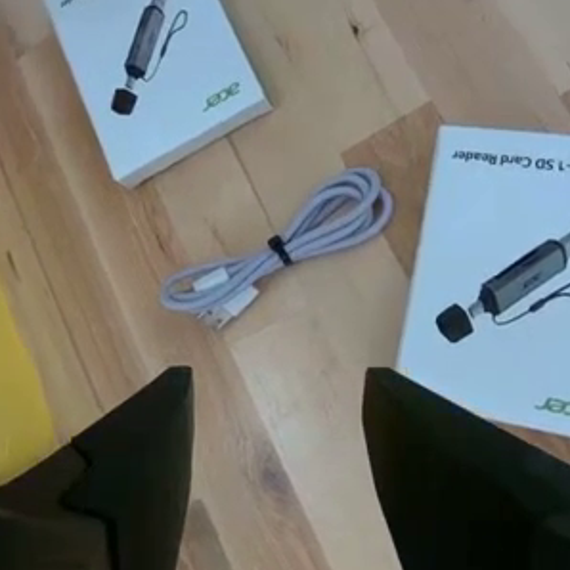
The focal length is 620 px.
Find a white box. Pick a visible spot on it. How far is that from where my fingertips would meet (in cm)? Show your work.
Where the fingertips would meet: pixel (283, 397), depth ~ 11.0 cm
White box: pixel (190, 92), depth ~ 29.6 cm
Ahead = object depth - fingertip depth = 29.6 - 11.0 = 18.6 cm
Right of the fingertips ~ -2.7 cm
Down from the fingertips ~ -11.3 cm
Total distance = sqrt(ahead**2 + right**2 + down**2) = sqrt(18.6**2 + (-2.7)**2 + (-11.3)**2) = 21.9 cm
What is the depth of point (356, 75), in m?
0.288
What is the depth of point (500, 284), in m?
0.244
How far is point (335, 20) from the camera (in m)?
0.294
